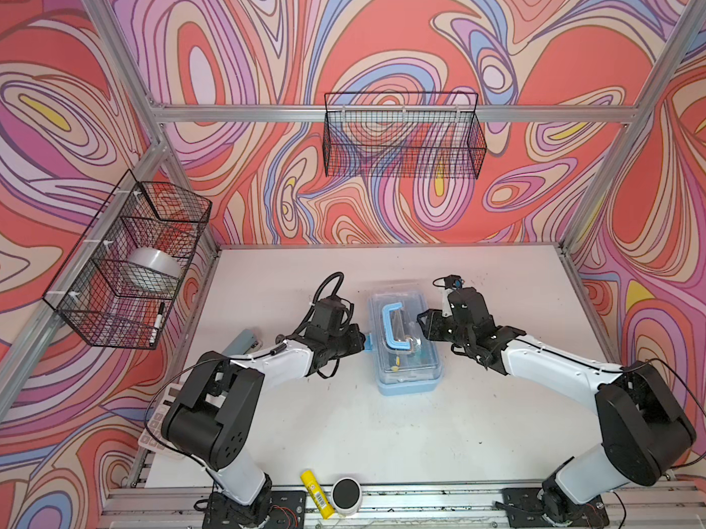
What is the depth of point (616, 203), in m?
1.05
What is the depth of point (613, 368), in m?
0.50
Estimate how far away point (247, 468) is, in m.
0.60
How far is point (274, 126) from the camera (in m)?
0.97
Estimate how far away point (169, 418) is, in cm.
47.3
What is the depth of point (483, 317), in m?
0.70
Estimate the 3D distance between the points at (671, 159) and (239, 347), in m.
1.11
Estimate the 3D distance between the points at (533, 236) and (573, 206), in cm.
15.5
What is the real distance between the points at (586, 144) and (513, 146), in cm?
19.2
